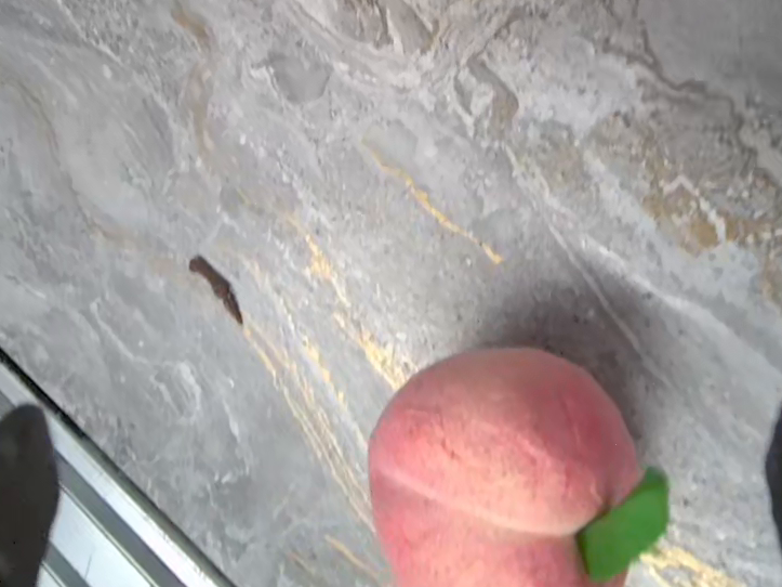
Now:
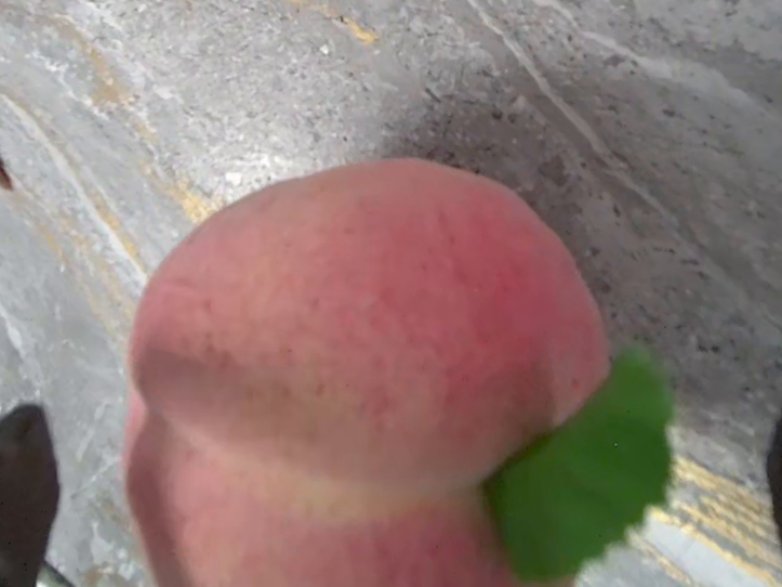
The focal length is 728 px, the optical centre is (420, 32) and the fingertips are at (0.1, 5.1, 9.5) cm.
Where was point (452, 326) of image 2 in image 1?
[567, 448]
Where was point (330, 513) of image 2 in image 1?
[506, 535]
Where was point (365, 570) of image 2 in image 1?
[523, 564]
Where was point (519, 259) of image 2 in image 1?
[595, 418]
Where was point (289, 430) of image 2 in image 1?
[488, 491]
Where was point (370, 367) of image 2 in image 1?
[529, 463]
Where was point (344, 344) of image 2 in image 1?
[515, 451]
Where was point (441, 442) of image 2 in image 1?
[561, 505]
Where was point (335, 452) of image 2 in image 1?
[511, 504]
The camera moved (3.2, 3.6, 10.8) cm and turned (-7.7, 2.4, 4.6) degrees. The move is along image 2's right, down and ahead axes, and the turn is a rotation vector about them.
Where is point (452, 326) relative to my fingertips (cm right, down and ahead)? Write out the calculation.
Match in image 1: (567, 448)
Lens distortion: small
Without the rotation = (567, 448) rotated by (7.7, -2.4, -4.6) degrees = (554, 313)
Shift in x = 554 - 452 = 102 px
Pixels from centre = 554 - 420 = 134 px
Depth = (focal length * move right - pixels from centre * move ahead) / shift = (728 * 3.2 - 134 * 10.8) / 102 = (2329.6 - 1447.2) / 102 = 882.4 / 102 = 8.7 cm
Right of the camera: about 0.4 cm
Down from the camera: about 3.3 cm
Offset = (right, down, depth) - fingertips = (0.4, 3.3, 8.7) - (0.1, 5.1, 9.5) = (0.3, -1.8, -0.8) cm
Between the fingers? no
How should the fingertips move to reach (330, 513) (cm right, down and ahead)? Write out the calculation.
Match in image 1: (506, 535)
Lens distortion: small
Without the rotation = (506, 535) rotated by (7.7, -2.4, -4.6) degrees = (503, 394)
Shift in x = 503 - 330 = 173 px
Pixels from centre = 503 - 420 = 83 px
Depth = (focal length * move right - pixels from centre * move ahead) / shift = (728 * 3.2 - 83 * 10.8) / 173 = (2329.6 - 896.4) / 173 = 1433.2 / 173 = 8.3 cm
Right of the camera: about -1.0 cm
Down from the camera: about 5.1 cm
Offset = (right, down, depth) - fingertips = (-1.0, 5.1, 8.3) - (0.1, 5.1, 9.5) = (-1.1, 0.0, -1.2) cm
Between the fingers? yes
